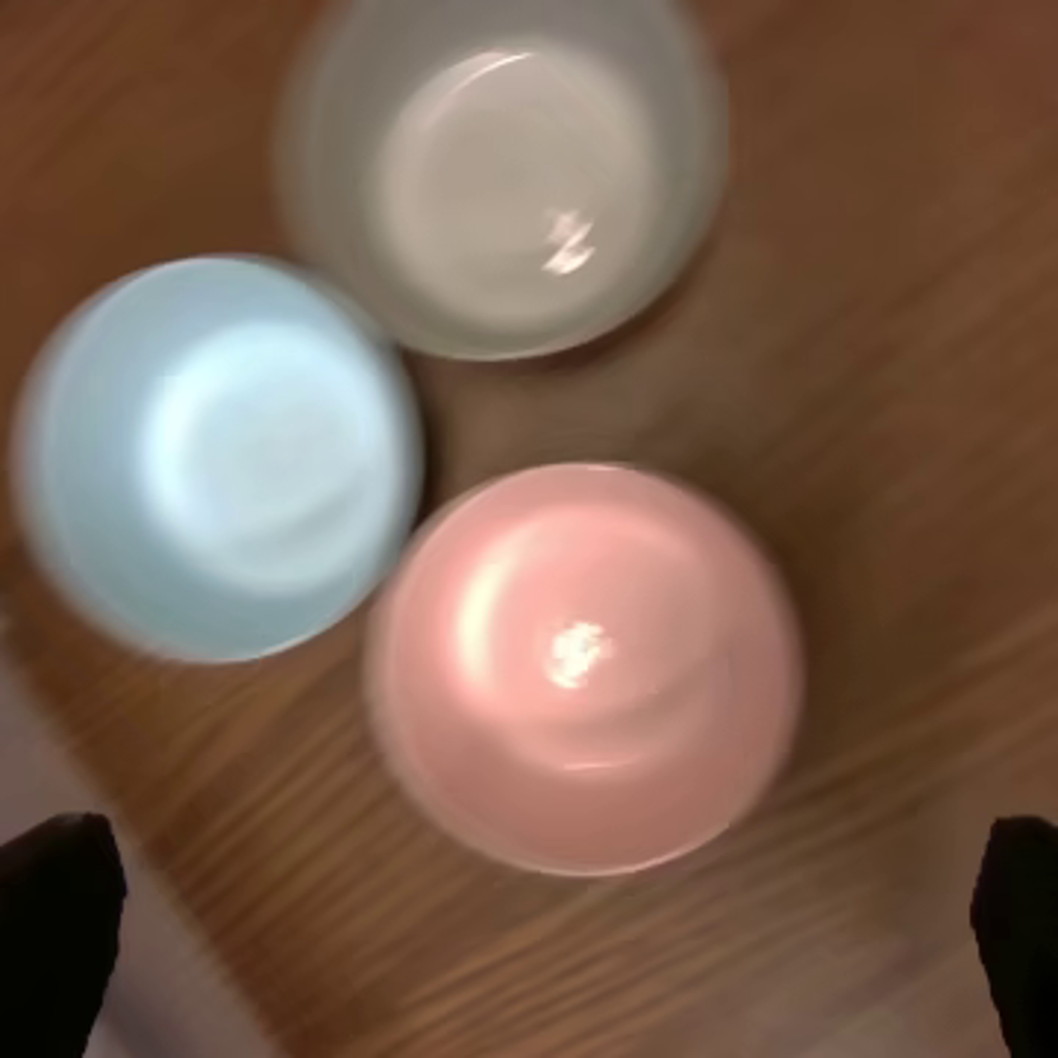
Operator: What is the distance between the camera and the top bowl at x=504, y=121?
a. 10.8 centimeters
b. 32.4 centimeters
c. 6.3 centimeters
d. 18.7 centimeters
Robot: b. 32.4 centimeters
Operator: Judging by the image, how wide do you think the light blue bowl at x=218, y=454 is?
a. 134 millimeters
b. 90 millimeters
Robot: a. 134 millimeters
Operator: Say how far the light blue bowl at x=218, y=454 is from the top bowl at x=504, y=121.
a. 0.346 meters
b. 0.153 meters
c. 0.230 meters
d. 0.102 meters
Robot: b. 0.153 meters
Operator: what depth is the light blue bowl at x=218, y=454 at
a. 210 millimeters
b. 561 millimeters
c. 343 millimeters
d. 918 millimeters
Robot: c. 343 millimeters
